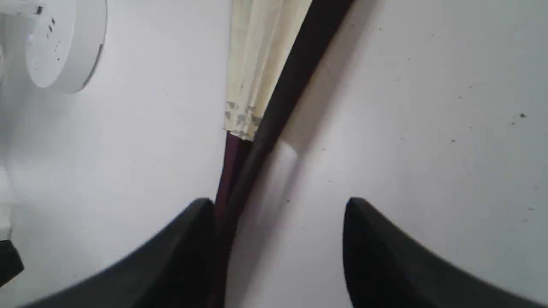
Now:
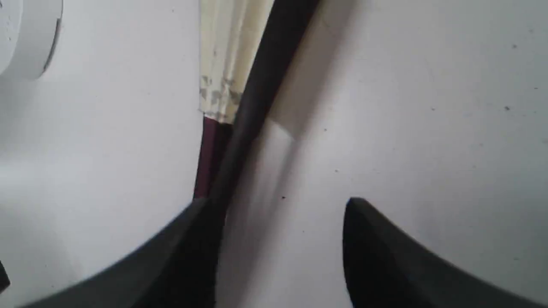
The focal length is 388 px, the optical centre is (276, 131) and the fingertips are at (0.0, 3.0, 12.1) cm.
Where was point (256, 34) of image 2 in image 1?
[274, 74]
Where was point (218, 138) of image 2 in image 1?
[240, 151]
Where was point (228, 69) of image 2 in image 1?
[252, 98]
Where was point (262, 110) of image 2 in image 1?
[276, 132]
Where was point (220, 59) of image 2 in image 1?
[246, 91]
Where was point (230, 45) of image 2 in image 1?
[254, 81]
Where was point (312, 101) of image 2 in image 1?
[315, 127]
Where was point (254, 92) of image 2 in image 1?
[272, 117]
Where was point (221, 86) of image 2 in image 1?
[246, 112]
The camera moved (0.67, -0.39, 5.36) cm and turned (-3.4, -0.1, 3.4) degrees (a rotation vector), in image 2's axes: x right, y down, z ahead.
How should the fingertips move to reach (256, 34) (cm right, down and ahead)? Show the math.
In image 1: (274, 74)
Lens distortion: small
With the camera's turn undone = (274, 74) rotated by (3.4, 0.1, -3.4) degrees = (271, 50)
Shift in y = 50 - 34 = 16 px
Pixels from centre = 50 - 131 = -81 px
Depth = (focal length * move down - pixels from centre * move ahead) / shift = (388 * (-0.39) - (-81) * 5.36) / 16 = (-151.32 - (-434.16)) / 16 = 282.84 / 16 = 17.7 cm
Right of the camera = (x - centre x) * depth / focal length = (256 - 276) * 17.7 / 388 = -0.9 cm
Down from the camera = (y - centre y) * depth / focal length = (34 - 131) * 17.7 / 388 = -4.4 cm
From the fingertips = (right, down, depth) - fingertips = (-0.9, -4.4, 17.7) - (0.0, 3.0, 12.1) = (-0.9, -7.4, 5.6) cm
Between the fingers? no
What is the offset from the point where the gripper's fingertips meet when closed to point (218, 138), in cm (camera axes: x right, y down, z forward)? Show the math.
In image 1: (240, 151)
Lens distortion: small
With the camera's turn undone = (240, 151) rotated by (3.4, 0.1, -3.4) degrees = (241, 130)
Shift in x = 241 - 218 = 23 px
Pixels from centre = 241 - 276 = -35 px
Depth = (focal length * move right - pixels from centre * move ahead) / shift = (388 * 0.67 - (-35) * 5.36) / 23 = (259.96 - (-187.6)) / 23 = 447.56 / 23 = 19.5 cm
Right of the camera = (x - centre x) * depth / focal length = (218 - 276) * 19.5 / 388 = -2.9 cm
Down from the camera = (y - centre y) * depth / focal length = (138 - 131) * 19.5 / 388 = 0.4 cm
From the fingertips = (right, down, depth) - fingertips = (-2.9, 0.4, 19.5) - (0.0, 3.0, 12.1) = (-2.9, -2.6, 7.4) cm
Between the fingers? no
